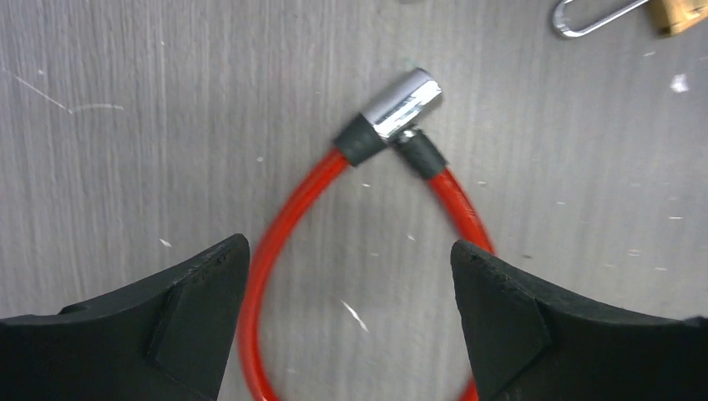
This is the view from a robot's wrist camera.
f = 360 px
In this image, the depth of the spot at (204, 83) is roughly 19.9 cm.
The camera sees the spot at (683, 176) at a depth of 22.6 cm.
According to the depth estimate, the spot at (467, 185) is 21.8 cm from the camera.
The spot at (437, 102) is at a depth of 19.9 cm.
